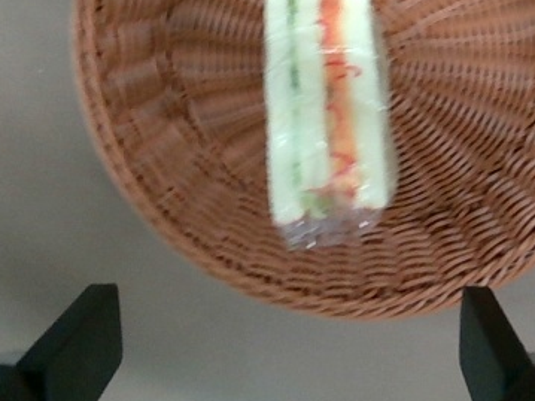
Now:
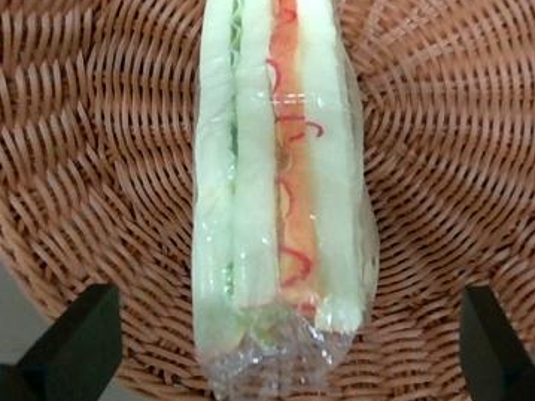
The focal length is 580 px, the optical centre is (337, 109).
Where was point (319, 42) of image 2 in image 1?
[356, 7]
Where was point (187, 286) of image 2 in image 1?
[244, 198]
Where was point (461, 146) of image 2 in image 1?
[462, 90]
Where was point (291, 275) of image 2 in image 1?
[339, 169]
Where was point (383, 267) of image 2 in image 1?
[400, 185]
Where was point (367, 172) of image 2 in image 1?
[390, 108]
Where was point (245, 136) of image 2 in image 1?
[303, 75]
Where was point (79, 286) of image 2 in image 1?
[167, 195]
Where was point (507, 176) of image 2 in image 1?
[498, 114]
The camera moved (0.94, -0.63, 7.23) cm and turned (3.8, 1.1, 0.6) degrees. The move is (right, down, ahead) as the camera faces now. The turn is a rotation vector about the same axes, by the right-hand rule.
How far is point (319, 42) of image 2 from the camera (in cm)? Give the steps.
In image 1: (356, 7)
Lens distortion: small
With the camera's turn undone = (356, 7) rotated by (-3.8, -1.1, -0.6) degrees = (344, 46)
Disparity in x = 344 - 319 = 25 px
Pixels from centre = 344 - 337 = 7 px
Depth = (focal length × move right - pixels from centre × move ahead) / disparity = (580 × 0.94 - 7 × 7.23) / 25 = (545.2 - 50.61) / 25 = 494.59 / 25 = 19.8 cm
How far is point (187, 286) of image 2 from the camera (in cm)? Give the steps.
In image 1: (244, 198)
Lens distortion: small
With the camera's turn undone = (244, 198) rotated by (-3.8, -1.1, -0.6) degrees = (232, 239)
Disparity in y = 239 - 286 = -47 px
Pixels from centre = 239 - 109 = 130 px
Depth = (focal length × move down - pixels from centre × move ahead) / disparity = (580 × (-0.63) - 130 × 7.23) / (-47) = (-365.4 - 939.9) / (-47) = -1305.3 / (-47) = 27.8 cm
